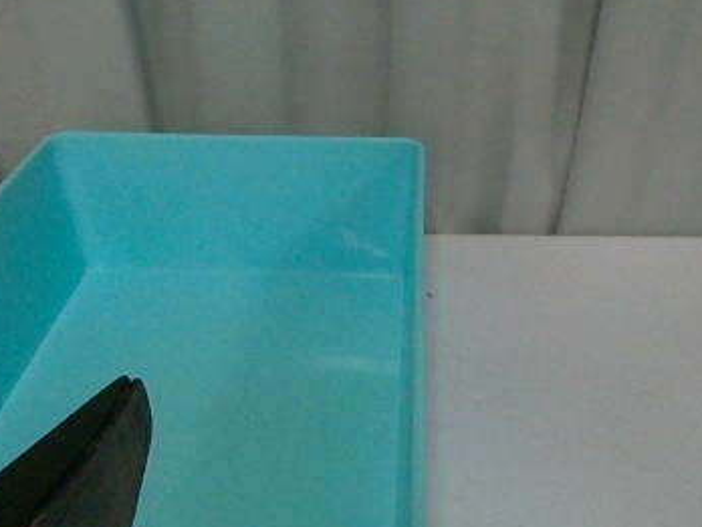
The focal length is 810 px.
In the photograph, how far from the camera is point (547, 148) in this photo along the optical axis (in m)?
0.557

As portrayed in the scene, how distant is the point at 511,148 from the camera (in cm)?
55.8

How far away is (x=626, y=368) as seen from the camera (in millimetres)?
485

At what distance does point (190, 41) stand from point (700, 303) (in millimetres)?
385

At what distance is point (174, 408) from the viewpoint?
45.8 centimetres

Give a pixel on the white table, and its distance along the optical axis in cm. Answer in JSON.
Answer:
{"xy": [692, 406], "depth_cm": 45.8}

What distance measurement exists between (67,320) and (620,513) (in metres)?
0.351

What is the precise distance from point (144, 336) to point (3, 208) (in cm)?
11.3

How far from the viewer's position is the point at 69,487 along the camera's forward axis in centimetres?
8.2

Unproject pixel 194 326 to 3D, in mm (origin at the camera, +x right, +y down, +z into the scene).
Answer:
(-98, 39, 518)

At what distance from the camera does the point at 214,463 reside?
424 millimetres

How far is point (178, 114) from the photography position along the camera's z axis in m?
0.561

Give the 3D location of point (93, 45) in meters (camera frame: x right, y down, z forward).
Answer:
(-0.165, -0.140, 0.515)

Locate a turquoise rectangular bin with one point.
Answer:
(410, 386)

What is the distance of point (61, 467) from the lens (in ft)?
0.272

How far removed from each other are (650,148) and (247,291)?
295 mm
